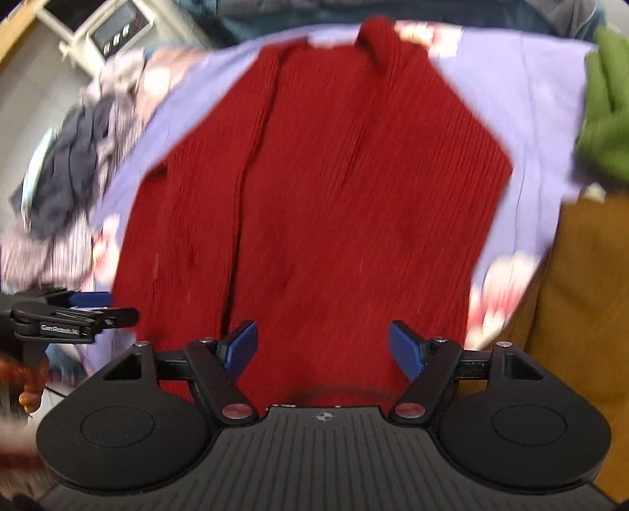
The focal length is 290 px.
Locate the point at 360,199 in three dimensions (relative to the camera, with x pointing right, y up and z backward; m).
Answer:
(0.036, 0.055, -0.280)

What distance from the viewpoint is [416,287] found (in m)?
0.24

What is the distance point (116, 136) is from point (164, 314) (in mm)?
450

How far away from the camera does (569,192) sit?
220mm

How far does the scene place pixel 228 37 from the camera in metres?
1.02

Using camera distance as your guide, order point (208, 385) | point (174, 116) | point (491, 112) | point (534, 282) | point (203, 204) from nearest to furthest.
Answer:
point (208, 385)
point (534, 282)
point (491, 112)
point (203, 204)
point (174, 116)

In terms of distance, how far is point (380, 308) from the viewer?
0.24m

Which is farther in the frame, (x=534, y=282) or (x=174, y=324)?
(x=174, y=324)

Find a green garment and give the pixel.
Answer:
(606, 117)

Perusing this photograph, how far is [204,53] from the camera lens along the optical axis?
569 millimetres

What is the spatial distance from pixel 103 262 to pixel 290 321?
1.272 ft

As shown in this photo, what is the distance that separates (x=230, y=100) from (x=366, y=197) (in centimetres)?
29.1

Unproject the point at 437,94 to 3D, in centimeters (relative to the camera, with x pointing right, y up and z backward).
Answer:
(13.3, 18.9, -28.6)

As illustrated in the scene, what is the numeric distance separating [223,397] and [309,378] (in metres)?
0.19

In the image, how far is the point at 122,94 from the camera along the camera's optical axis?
0.50 metres

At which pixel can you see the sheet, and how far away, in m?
(523, 117), 0.262 m

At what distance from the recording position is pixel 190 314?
0.974 feet

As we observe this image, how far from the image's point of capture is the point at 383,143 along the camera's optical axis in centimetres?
28.8
